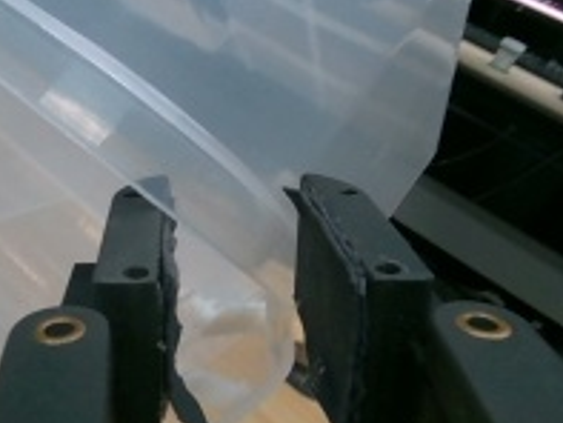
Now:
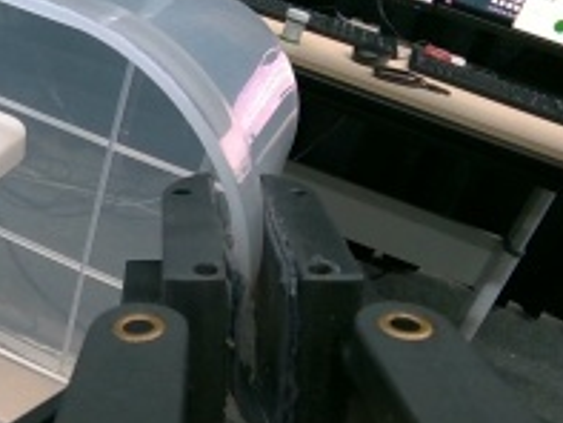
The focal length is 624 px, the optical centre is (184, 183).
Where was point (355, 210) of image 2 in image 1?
[527, 264]
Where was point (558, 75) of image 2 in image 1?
out of view
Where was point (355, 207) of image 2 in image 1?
[527, 261]
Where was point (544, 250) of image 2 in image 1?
out of view
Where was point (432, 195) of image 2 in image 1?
out of view
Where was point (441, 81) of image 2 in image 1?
out of view
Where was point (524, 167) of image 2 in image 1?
out of view
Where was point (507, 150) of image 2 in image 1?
out of view
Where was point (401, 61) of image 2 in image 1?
out of view
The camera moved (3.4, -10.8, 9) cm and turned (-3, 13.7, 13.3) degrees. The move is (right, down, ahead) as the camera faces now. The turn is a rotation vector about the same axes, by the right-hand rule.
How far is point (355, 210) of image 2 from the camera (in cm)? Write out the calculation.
Match in image 1: (527, 264)
Lens distortion: small
Without the rotation = (527, 264) rotated by (3, -13.7, -13.3) degrees = (358, 168)
Shift in y = 168 − 210 = -42 px
Pixels from centre = 168 − 183 = -15 px
Depth = (focal length × move down − pixels from centre × move ahead) ÷ shift = (624 × (-10.8) − (-15) × 9) ÷ (-42) = (-6739.2 − (-135)) ÷ (-42) = -6604.2 ÷ (-42) = 157.2 cm
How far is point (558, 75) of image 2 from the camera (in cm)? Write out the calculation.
Match in image 1: out of view, so can't triangulate
Depth ≈ 140.7 cm
